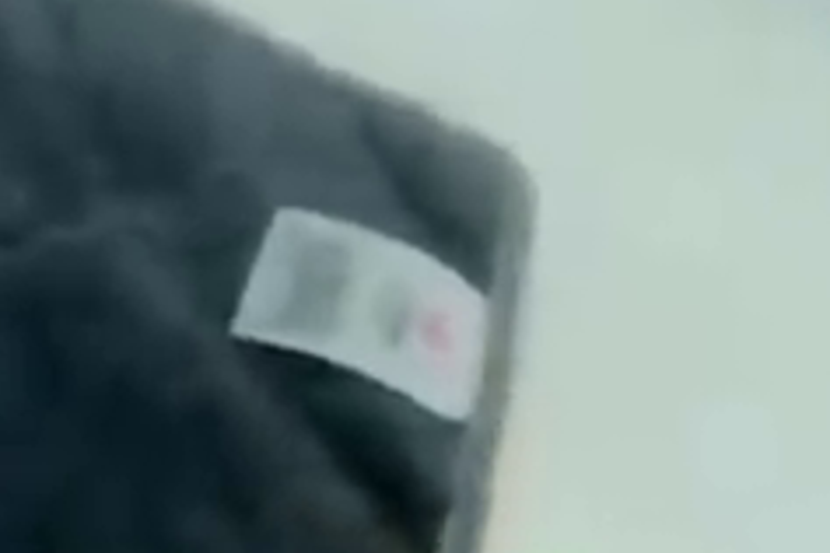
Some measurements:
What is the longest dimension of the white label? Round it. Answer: Approx. 5 cm.
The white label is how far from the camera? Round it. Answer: Approx. 15 cm.
